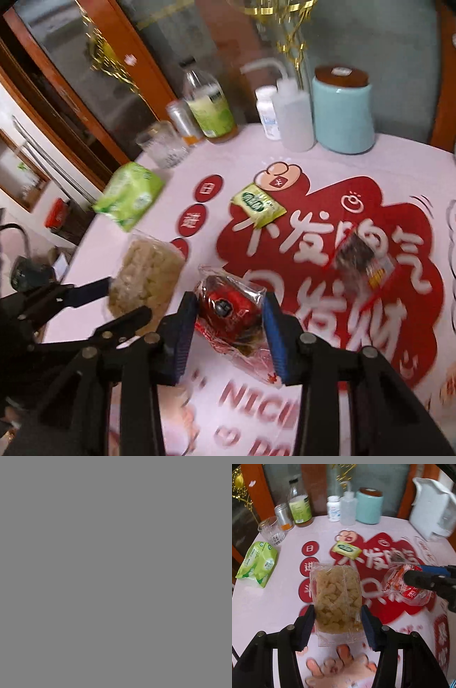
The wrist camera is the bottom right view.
Question: Which of these is closer to the viewer: the point at (356, 543) or the green tissue pack seen at (257, 563)? Format: JSON
Answer: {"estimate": "green tissue pack seen at (257, 563)"}

Question: Between the round table seen at (271, 610) and the green pineapple-cake packet seen at (347, 549), which is further from where the shot was taken? Format: JSON
Answer: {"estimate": "green pineapple-cake packet"}

Question: Find the distance between the point at (264, 583) and the camera. I need it in mm. No need to be exact. Format: JSON
Answer: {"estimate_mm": 231}

Question: What is the distance between the camera and the point at (292, 558)? I need it in mm. No need to be exact. Format: JSON
Answer: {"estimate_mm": 283}

